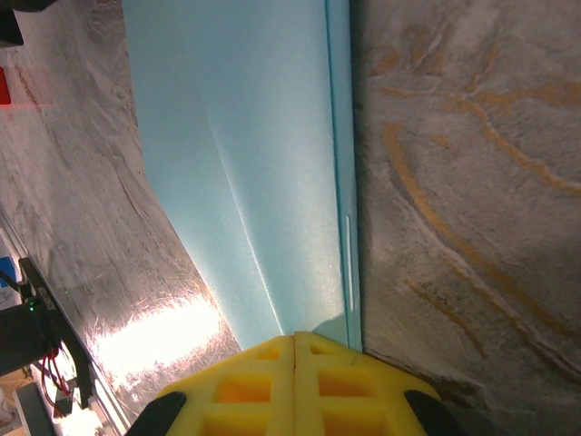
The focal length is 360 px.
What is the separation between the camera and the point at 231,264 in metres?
0.108

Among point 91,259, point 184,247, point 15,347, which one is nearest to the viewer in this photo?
point 184,247

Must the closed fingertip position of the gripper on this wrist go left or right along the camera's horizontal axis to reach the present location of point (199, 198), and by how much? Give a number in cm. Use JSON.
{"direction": "left", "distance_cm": 3.0}

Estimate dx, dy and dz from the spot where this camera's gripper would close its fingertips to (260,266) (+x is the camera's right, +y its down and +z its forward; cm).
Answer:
(-1.0, -2.2, 0.4)

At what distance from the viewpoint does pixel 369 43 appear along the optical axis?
6.3 centimetres

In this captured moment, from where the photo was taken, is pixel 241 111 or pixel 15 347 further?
pixel 15 347

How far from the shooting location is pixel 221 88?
9.0 centimetres

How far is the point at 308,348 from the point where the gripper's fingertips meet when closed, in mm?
13

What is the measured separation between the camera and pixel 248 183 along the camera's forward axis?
3.60 inches

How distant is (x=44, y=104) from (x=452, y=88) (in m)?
0.252

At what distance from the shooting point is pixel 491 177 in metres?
0.054

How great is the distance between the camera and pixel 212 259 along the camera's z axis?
0.379 feet

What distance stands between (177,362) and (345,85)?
5.75 inches

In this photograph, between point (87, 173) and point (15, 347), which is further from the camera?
point (15, 347)

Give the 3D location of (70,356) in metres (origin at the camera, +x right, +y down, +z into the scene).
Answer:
(-0.199, 0.124, 0.315)

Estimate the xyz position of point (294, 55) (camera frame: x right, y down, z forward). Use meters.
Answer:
(0.001, -0.032, 0.070)

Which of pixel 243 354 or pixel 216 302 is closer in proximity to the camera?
pixel 243 354

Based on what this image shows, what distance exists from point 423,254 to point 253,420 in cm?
4.1

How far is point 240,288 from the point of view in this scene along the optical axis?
108mm

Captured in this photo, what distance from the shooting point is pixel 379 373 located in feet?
0.228

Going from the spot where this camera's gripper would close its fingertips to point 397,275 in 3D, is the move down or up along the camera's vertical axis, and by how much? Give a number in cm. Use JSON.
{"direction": "up", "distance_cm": 2.4}

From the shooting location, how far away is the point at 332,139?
0.069 metres

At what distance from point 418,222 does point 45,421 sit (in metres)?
0.822

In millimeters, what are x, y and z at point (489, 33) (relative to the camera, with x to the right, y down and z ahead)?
(28, -26, 50)

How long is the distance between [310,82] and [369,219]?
2.9cm

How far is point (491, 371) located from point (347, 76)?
0.058 m

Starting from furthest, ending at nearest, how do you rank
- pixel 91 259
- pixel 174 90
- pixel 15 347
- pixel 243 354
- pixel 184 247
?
1. pixel 15 347
2. pixel 91 259
3. pixel 184 247
4. pixel 174 90
5. pixel 243 354
